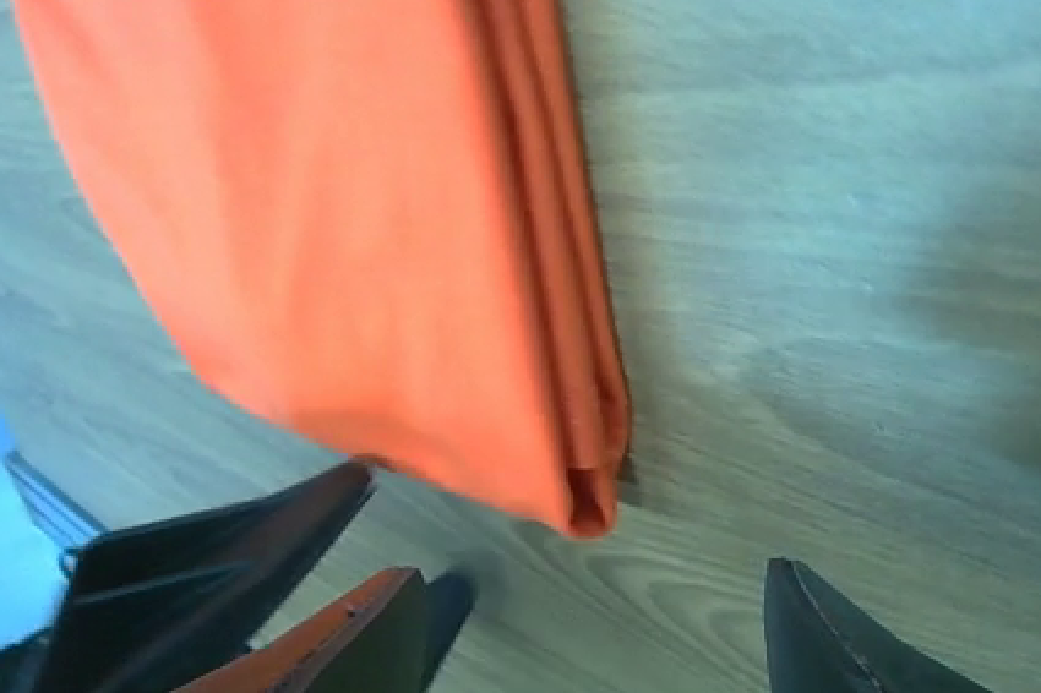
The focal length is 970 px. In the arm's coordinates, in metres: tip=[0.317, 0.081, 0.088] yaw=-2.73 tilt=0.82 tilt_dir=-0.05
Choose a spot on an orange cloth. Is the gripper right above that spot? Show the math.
Orange cloth: at (304, 67)
Going straight down, the gripper lands at: (812, 443)
Gap right in the picture ≈ -0.121 m
Gap up in the picture ≈ 0.060 m
Picture right, in the arm's axes = (cos(yaw), sin(yaw)) = (cos(-2.73), sin(-2.73)) = (-0.916, -0.400)
Picture up, in the arm's axes = (-sin(yaw), cos(yaw)) = (0.400, -0.916)
Move = gap right × picture right + gap up × picture up = -0.121 × (-0.916, -0.400) + 0.060 × (0.400, -0.916) = (0.135, -0.007) m
New position = tip + move = (0.317, 0.081) + (0.135, -0.007) = (0.452, 0.074) m
Distance to move = √(0.135² + (-0.007)²) = 0.135 m
Lined up (within 0.02 m)? 0.135 ≥ 0.02, so no
